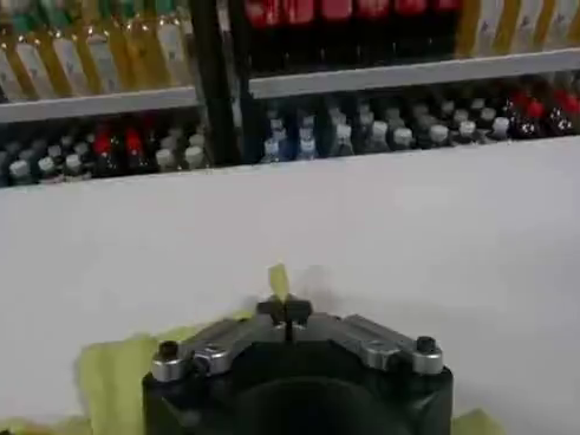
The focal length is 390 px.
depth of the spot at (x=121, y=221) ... 12.3 in
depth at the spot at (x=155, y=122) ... 39.8 in
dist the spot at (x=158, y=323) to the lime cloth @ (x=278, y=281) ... 3.0 in
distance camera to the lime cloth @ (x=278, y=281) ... 9.8 in
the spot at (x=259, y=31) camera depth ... 30.9 in
